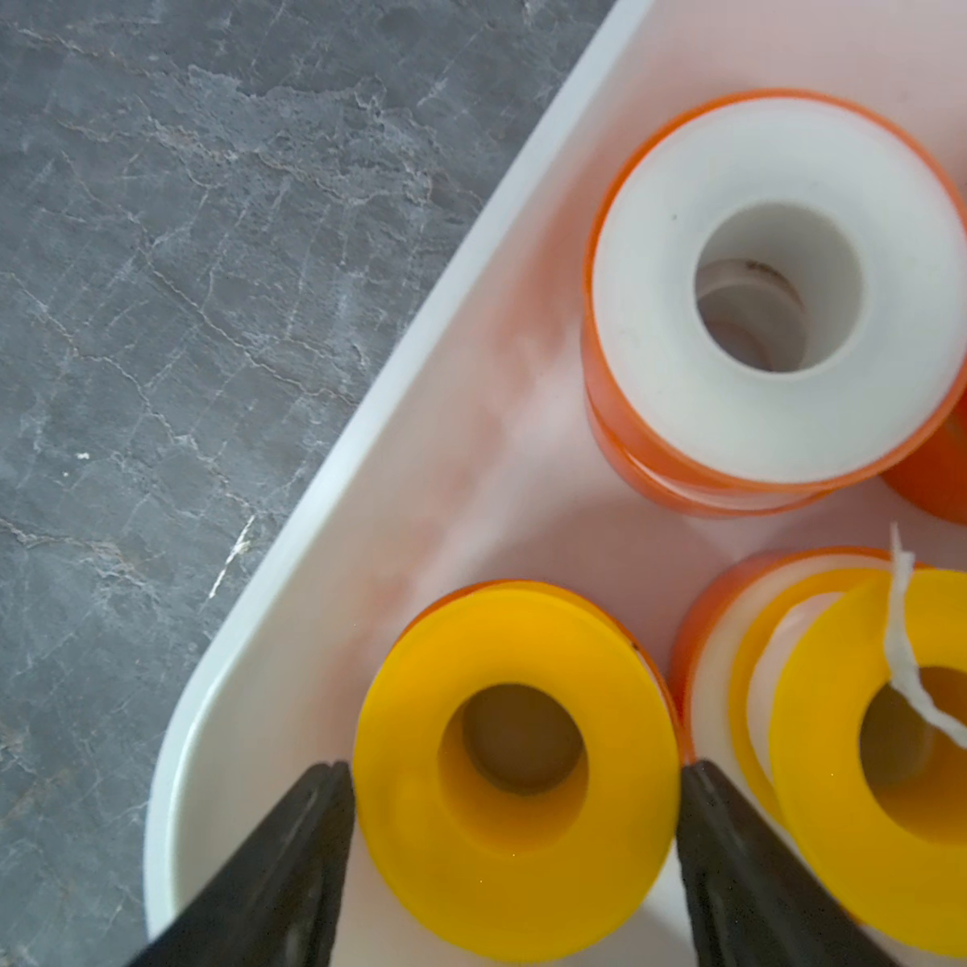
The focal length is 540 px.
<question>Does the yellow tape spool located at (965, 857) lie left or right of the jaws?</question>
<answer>right</answer>
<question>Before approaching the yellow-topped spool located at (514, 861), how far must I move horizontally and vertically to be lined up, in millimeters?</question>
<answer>left 0 and down 9</answer>
